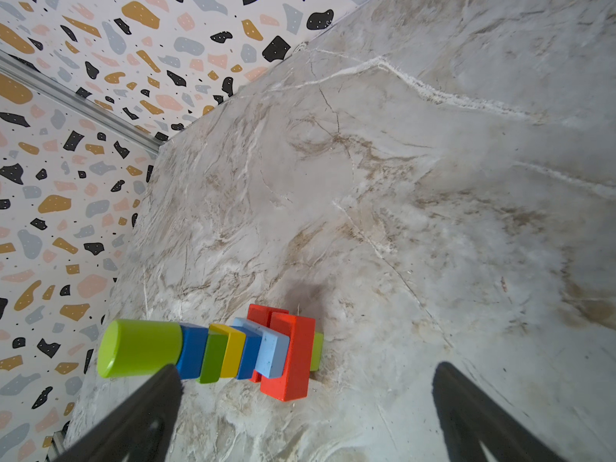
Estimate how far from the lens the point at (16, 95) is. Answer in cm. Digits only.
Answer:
60.1
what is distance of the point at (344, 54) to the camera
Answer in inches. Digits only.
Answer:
14.0
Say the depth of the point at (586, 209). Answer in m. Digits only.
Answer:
0.159
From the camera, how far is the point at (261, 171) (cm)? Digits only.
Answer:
39.5
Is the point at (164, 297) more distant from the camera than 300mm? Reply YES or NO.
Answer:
YES
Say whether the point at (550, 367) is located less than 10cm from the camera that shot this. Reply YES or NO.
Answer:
NO
